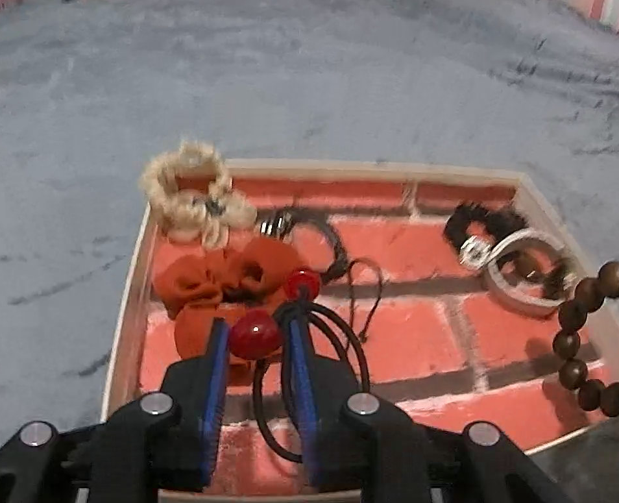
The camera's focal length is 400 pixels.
| pixel (30, 94) depth | 44.2 cm |
| pixel (58, 160) distance from lens | 33.5 cm |
| pixel (359, 61) depth | 59.7 cm |
| pixel (243, 87) or pixel (16, 11) in front | Pixel (243, 87) |
